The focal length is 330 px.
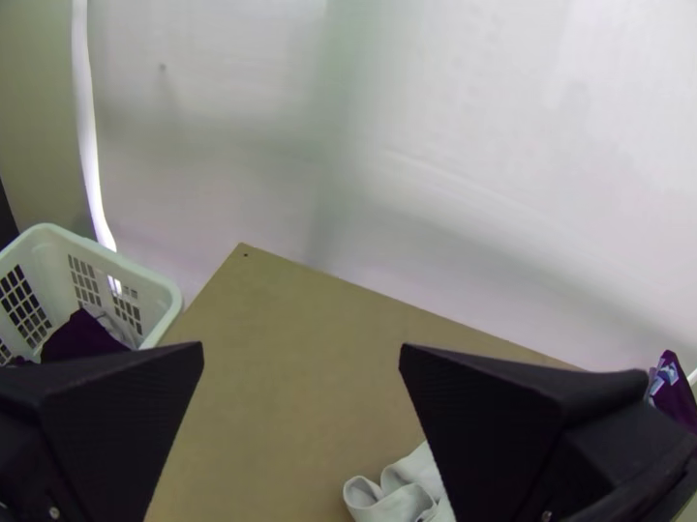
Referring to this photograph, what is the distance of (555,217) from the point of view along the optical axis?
48.5 cm

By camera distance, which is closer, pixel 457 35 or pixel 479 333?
pixel 457 35

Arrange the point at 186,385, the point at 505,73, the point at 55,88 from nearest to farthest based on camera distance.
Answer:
the point at 186,385 → the point at 505,73 → the point at 55,88

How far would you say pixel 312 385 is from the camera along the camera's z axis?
0.40m

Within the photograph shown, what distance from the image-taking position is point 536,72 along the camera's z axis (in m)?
0.36

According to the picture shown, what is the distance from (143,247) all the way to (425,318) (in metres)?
0.65

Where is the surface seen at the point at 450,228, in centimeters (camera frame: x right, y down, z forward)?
(17.3, -5.4, 54.2)

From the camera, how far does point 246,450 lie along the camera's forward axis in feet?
1.02

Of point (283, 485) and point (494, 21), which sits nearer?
point (283, 485)

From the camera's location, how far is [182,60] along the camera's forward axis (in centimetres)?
41.8

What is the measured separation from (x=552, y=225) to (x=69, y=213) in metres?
1.10

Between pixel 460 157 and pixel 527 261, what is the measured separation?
0.23 metres

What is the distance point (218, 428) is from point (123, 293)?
1.086 ft

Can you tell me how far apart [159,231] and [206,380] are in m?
0.44

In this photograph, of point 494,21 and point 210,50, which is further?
point 210,50

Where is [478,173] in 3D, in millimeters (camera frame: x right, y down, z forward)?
(203, -133, 476)

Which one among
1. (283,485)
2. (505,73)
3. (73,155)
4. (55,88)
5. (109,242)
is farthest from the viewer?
(109,242)

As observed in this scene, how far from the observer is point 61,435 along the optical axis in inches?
1.34

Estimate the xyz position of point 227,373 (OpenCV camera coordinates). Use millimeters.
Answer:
(-147, 140, 376)

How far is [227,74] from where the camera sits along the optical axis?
0.43 metres

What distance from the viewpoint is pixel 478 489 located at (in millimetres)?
62

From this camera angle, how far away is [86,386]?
44mm

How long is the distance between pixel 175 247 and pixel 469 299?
63.2 centimetres
